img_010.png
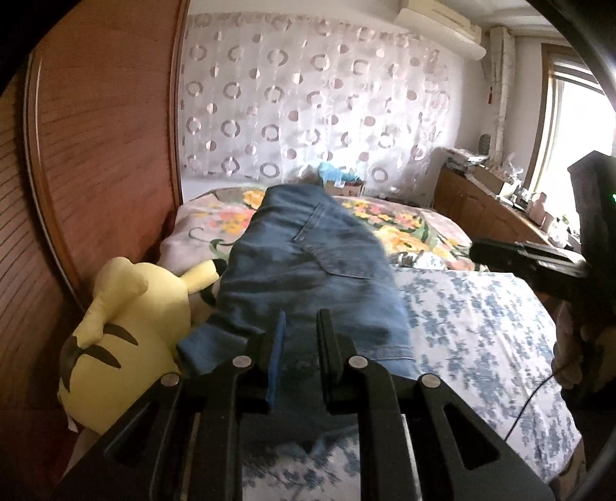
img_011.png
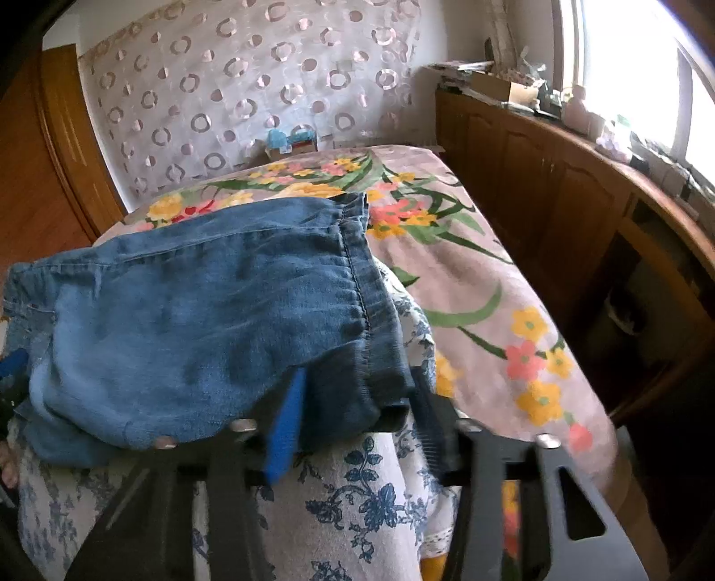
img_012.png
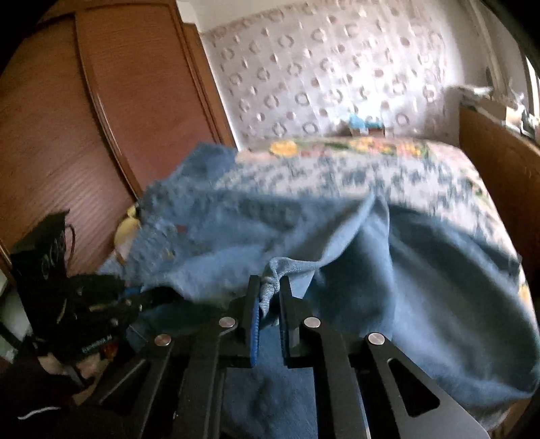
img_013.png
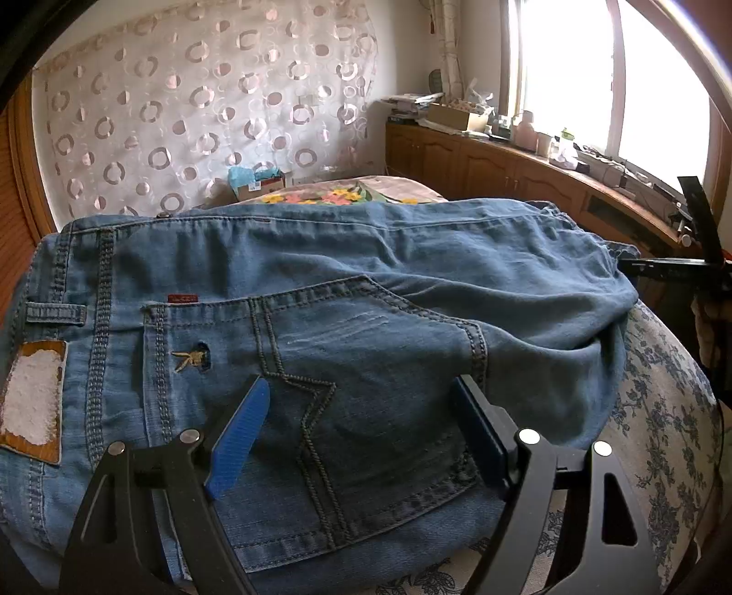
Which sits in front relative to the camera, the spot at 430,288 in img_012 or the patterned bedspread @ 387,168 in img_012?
the spot at 430,288 in img_012
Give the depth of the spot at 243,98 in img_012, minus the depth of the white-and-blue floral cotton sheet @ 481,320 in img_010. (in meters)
1.66 metres
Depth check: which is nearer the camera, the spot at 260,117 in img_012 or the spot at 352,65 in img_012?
the spot at 352,65 in img_012
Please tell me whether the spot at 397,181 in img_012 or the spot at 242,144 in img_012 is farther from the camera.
the spot at 242,144 in img_012
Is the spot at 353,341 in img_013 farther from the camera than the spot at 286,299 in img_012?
yes
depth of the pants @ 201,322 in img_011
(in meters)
~0.17 metres
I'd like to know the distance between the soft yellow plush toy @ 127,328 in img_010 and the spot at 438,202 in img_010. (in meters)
~2.39 metres
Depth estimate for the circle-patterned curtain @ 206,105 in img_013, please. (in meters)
~1.18 metres
